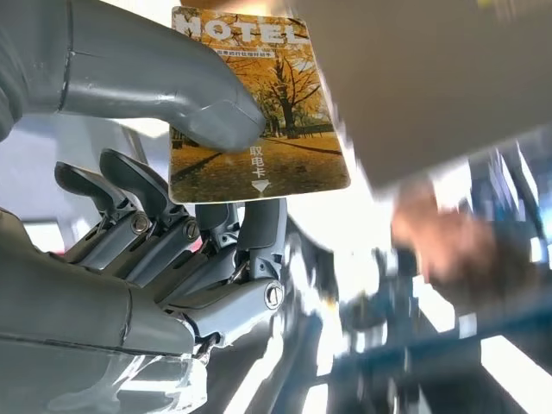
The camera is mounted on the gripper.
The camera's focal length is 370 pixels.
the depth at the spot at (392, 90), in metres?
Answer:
0.326 metres
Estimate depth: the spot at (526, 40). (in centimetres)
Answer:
31.1 centimetres
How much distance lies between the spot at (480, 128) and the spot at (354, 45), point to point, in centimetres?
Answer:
13.0 centimetres
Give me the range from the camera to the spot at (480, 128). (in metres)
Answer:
0.304 metres
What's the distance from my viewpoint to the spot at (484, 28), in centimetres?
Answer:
32.0 centimetres
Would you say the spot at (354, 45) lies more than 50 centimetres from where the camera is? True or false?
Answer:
false
